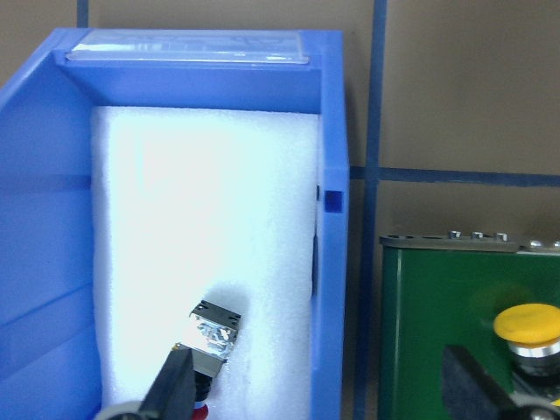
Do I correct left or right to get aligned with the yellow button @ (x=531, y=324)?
right

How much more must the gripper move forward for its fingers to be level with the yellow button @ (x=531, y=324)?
0.081m

